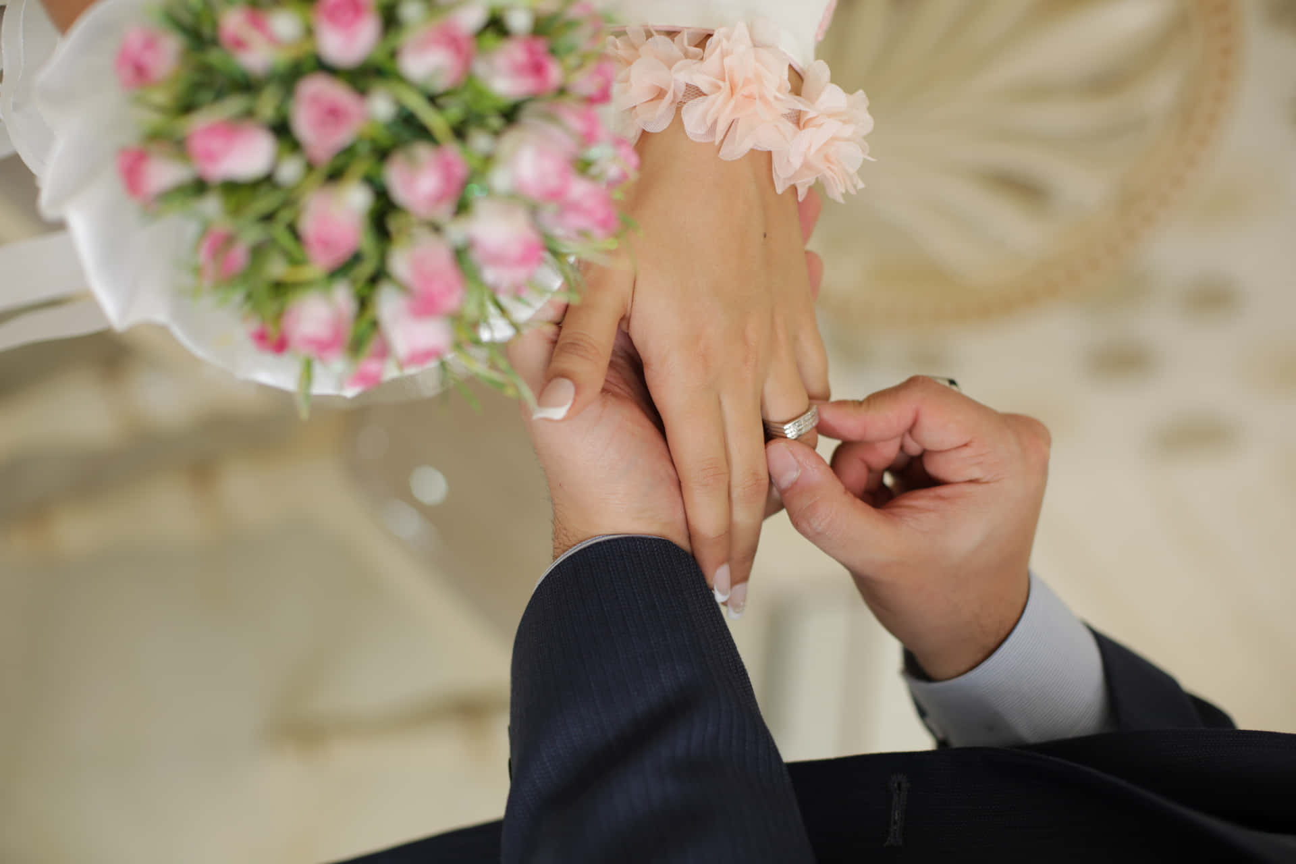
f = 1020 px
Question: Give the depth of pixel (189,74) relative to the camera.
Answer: 21.8 cm

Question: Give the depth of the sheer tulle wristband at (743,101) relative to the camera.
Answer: 34.3 cm

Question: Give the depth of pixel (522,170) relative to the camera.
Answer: 21.8 cm

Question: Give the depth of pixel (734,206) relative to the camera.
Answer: 37.4 cm

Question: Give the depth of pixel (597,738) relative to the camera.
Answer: 25.8 cm

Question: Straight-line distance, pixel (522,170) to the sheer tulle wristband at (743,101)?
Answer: 14.9 cm

